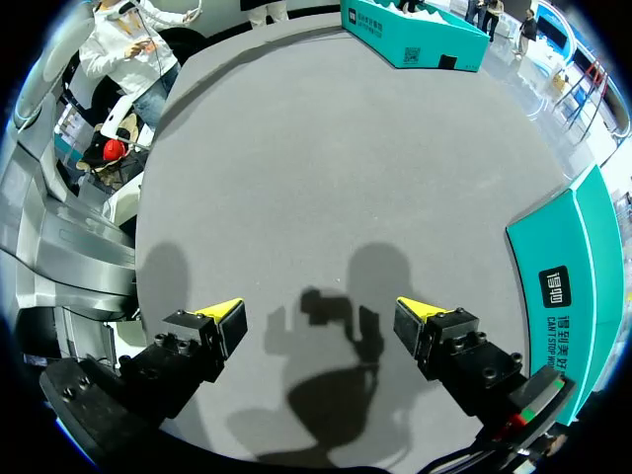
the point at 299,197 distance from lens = 272 millimetres.
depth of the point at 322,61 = 379 millimetres.
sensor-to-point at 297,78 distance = 362 millimetres.
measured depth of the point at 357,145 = 289 millimetres.
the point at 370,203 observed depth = 259 millimetres.
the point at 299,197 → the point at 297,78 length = 294 millimetres.
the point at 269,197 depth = 277 millimetres.
